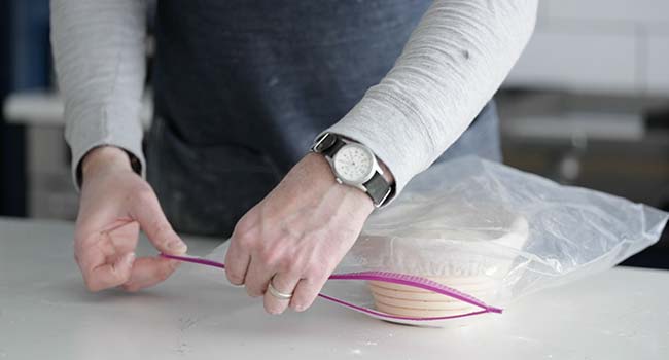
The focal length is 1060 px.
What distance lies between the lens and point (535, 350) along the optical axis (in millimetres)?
776

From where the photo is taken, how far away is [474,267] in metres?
0.80

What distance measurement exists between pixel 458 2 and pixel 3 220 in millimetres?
677

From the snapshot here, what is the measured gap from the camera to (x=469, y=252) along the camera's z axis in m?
0.80

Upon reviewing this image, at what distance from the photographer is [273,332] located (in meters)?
0.81

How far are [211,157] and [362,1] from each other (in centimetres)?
27

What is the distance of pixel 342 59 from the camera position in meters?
1.15

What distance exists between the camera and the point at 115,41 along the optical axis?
1.08 metres

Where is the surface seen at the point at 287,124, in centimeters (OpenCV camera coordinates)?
(-5, -6, 117)

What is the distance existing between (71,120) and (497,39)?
1.48ft

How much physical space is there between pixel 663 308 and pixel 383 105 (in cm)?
31

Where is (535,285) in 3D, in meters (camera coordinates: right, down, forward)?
(0.16, 0.09, 0.86)

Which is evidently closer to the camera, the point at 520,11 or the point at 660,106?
the point at 520,11

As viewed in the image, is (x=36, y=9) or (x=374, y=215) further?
(x=36, y=9)

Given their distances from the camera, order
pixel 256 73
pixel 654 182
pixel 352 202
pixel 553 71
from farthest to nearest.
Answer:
pixel 553 71, pixel 654 182, pixel 256 73, pixel 352 202

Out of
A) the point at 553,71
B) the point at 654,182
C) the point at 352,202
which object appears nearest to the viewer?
the point at 352,202

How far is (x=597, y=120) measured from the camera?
2.43 meters

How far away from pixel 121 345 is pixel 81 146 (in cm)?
30

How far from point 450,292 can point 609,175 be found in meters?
1.59

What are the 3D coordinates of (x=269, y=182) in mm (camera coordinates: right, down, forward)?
(-75, 3, 1216)

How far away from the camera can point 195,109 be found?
122cm

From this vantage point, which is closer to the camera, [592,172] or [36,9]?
[592,172]

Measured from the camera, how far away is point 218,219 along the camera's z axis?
1.25 meters
